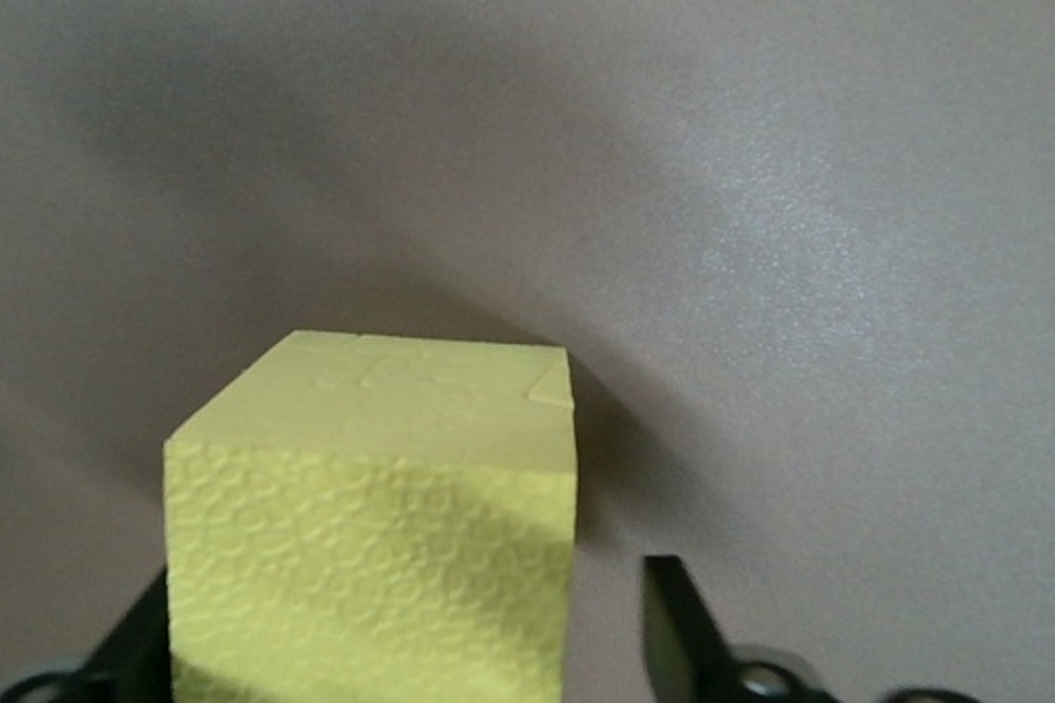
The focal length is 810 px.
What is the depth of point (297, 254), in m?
0.171
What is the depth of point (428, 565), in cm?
11.0
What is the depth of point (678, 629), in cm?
12.3
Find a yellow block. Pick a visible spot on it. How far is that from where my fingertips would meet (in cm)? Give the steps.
Where the fingertips would meet: pixel (426, 573), depth ≈ 16.4 cm
Yellow block: pixel (372, 494), depth ≈ 10.9 cm
Forward = object depth − fingertip depth = 10.9 − 16.4 = -5.5 cm
Right of the fingertips ≈ -0.4 cm
Down from the fingertips ≈ -3.1 cm
Straight-line distance = √(forward² + right² + down²) = √((-5.5)² + (-0.4)² + (-3.1)²) = 6.3 cm
